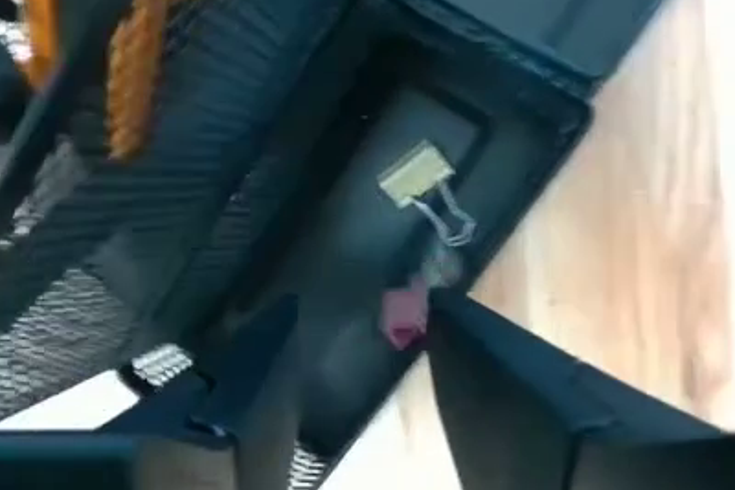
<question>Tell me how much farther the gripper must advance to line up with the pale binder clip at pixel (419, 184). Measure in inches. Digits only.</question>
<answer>1.7</answer>
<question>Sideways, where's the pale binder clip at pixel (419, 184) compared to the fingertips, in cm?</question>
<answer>1.6 to the right</answer>
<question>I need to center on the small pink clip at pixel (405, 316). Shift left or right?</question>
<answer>right</answer>
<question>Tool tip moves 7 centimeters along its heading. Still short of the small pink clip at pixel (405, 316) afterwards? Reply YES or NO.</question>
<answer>NO</answer>
